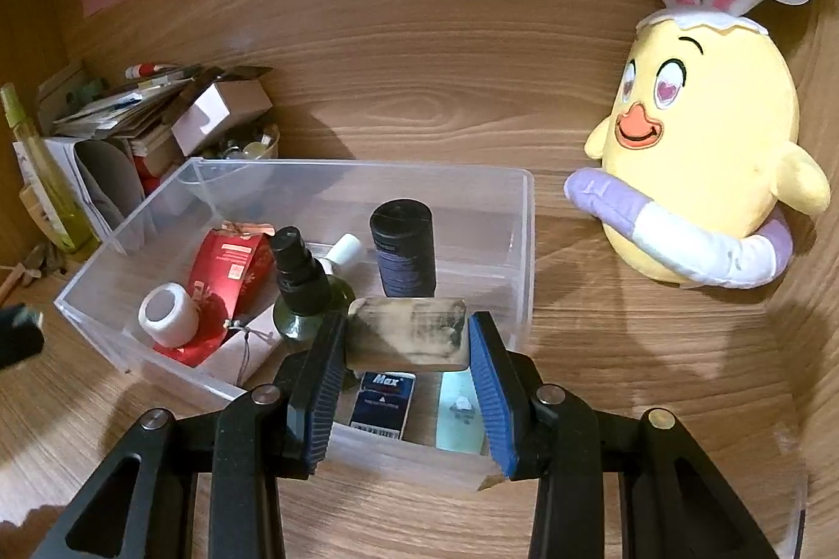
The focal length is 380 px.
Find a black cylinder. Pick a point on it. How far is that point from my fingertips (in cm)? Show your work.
Where the fingertips would meet: pixel (406, 334), depth ≈ 12.9 cm
Black cylinder: pixel (402, 225), depth ≈ 15.2 cm
Forward = object depth − fingertip depth = 15.2 − 12.9 = 2.3 cm
Right of the fingertips ≈ -0.1 cm
Down from the fingertips ≈ -3.8 cm
Straight-line distance = √(forward² + right² + down²) = √(2.3² + (-0.1)² + (-3.8)²) = 4.4 cm
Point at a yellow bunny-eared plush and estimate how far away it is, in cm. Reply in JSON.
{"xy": [702, 126], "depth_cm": 14.2}
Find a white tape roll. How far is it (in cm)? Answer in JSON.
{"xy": [166, 314], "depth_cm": 21.7}
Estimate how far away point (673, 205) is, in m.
0.16
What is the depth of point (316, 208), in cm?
26.4
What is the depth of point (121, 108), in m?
0.25
